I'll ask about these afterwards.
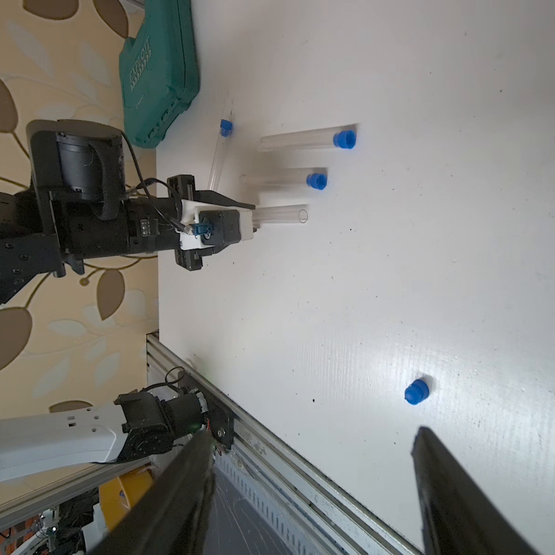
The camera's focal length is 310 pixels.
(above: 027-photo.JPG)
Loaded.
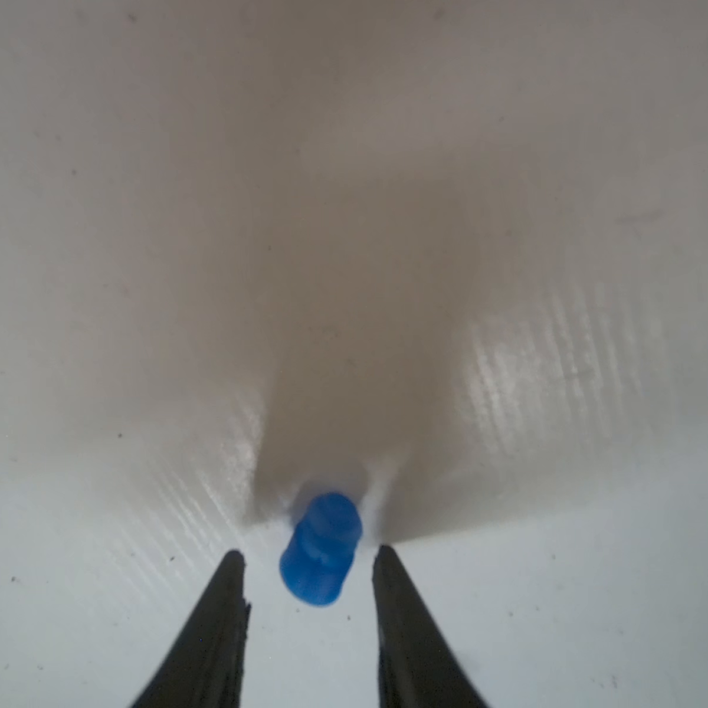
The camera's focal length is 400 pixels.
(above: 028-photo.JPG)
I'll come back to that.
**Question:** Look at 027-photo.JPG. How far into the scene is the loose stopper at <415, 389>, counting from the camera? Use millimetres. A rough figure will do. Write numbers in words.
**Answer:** Two hundred sixty-eight millimetres

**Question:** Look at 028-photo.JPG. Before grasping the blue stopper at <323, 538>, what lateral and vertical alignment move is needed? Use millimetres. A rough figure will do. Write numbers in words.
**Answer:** Right five millimetres, then up nine millimetres

